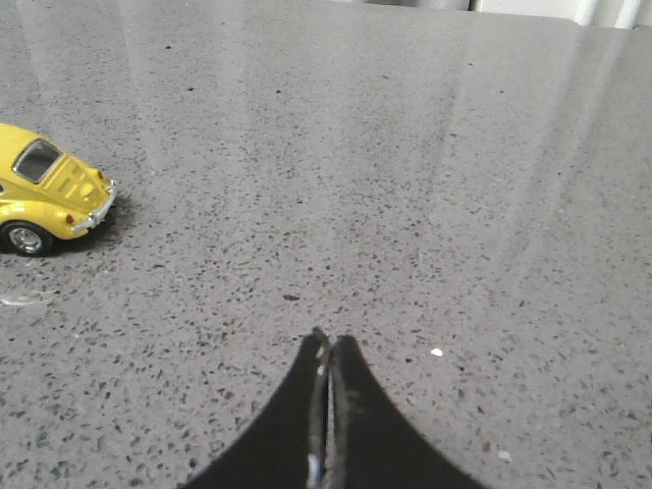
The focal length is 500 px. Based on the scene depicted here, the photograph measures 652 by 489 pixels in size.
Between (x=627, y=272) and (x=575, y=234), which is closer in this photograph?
(x=627, y=272)

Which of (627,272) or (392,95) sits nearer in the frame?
(627,272)

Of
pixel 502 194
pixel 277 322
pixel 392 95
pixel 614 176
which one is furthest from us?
pixel 392 95

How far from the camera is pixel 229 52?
41.4 cm

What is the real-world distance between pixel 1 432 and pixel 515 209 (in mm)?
227

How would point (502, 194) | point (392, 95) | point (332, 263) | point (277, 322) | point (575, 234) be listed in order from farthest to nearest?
1. point (392, 95)
2. point (502, 194)
3. point (575, 234)
4. point (332, 263)
5. point (277, 322)

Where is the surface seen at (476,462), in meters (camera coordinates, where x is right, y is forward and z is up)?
(0.042, 0.143, -0.065)

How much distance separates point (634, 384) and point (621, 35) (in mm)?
514

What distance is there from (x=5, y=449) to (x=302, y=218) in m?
0.139

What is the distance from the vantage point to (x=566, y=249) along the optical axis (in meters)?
0.228

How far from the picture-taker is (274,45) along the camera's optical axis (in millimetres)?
438

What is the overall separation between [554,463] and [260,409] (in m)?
0.087

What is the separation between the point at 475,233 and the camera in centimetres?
23.3

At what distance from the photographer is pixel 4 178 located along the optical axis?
187 mm

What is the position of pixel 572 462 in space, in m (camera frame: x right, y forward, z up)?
(0.070, 0.146, -0.066)

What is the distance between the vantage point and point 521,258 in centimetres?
22.1

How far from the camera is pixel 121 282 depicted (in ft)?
0.627

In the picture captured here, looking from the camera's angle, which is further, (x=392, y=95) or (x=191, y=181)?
(x=392, y=95)

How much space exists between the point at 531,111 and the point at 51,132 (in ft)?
1.021

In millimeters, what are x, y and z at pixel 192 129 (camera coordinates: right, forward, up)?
(-82, 297, 62)

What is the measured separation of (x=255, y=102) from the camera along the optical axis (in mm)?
337

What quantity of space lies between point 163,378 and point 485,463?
10.0cm

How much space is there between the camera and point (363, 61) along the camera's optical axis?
423 millimetres
